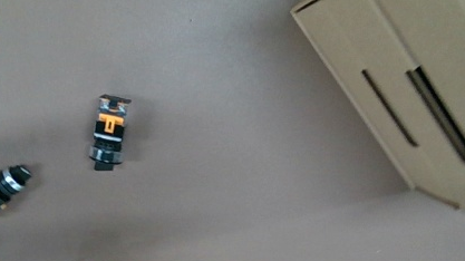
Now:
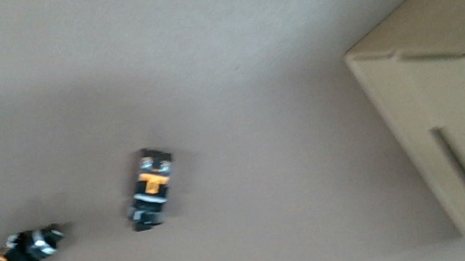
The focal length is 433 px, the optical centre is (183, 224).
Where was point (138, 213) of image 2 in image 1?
[98, 153]
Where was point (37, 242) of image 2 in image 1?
[6, 178]
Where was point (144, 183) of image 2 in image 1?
[103, 123]
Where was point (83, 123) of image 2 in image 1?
[49, 68]
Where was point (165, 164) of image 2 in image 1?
[122, 105]
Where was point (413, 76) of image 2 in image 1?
[335, 15]
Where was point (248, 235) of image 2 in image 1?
[203, 182]
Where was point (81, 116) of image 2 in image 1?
[48, 62]
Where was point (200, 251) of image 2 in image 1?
[158, 195]
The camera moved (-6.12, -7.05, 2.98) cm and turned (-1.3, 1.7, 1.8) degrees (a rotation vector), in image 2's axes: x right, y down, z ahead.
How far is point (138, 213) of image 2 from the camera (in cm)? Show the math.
In image 1: (98, 153)
Lens distortion: small
Without the rotation = (98, 153) rotated by (1.3, -1.7, -1.8) degrees = (82, 145)
Parallax in y = 145 − 213 = -68 px
Pixels from centre = 145 − 224 = -79 px
Depth = (focal length × move down − pixels from centre × move ahead) ÷ parallax = (433 × (-7.05) − (-79) × 2.98) ÷ (-68) = (-3052.65 − (-235.42)) ÷ (-68) = -2817.23 ÷ (-68) = 41.4 cm
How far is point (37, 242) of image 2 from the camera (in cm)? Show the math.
In image 1: (6, 178)
Lens distortion: small
Without the rotation = (6, 178) rotated by (1.3, -1.7, -1.8) degrees = (-11, 173)
Parallax in y = 173 − 242 = -69 px
Pixels from centre = 173 − 224 = -51 px
Depth = (focal length × move down − pixels from centre × move ahead) ÷ parallax = (433 × (-7.05) − (-51) × 2.98) ÷ (-69) = (-3052.65 − (-151.98)) ÷ (-69) = -2900.67 ÷ (-69) = 42.0 cm
